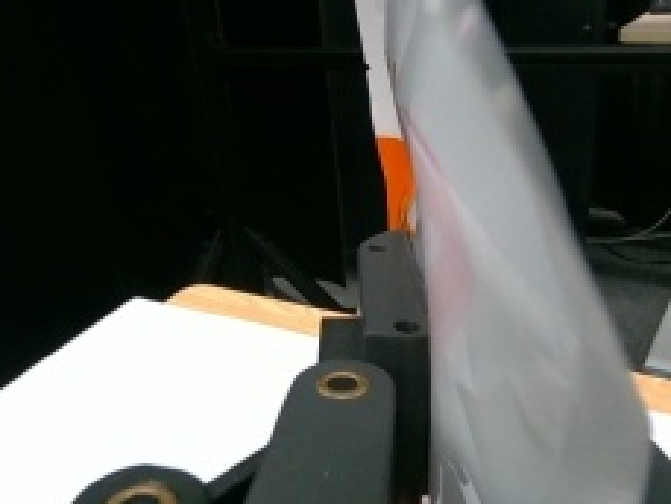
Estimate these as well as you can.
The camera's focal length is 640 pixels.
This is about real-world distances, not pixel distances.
- I'd like to know the distance between the spot at pixel <133, 353> and the spot at pixel <221, 139>.
- 3.3 feet
- Could you check if the spot at pixel <221, 139> is closer to the camera than 2.3 feet? (yes/no)
- No
- What's the z-distance of the spot at pixel <367, 186> from the camera?
- 5.0 feet
